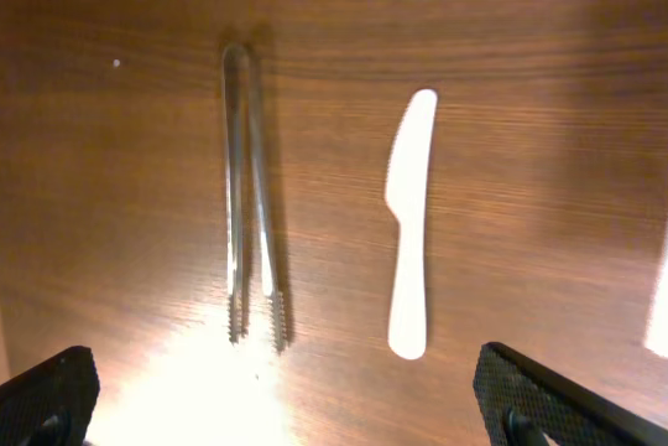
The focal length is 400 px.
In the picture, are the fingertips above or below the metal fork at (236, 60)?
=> Below
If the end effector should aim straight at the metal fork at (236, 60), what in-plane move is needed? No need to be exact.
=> Left: 0.04 metres / up: 0.05 metres
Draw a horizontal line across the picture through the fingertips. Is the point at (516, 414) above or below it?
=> Below
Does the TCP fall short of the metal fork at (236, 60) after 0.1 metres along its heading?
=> Yes
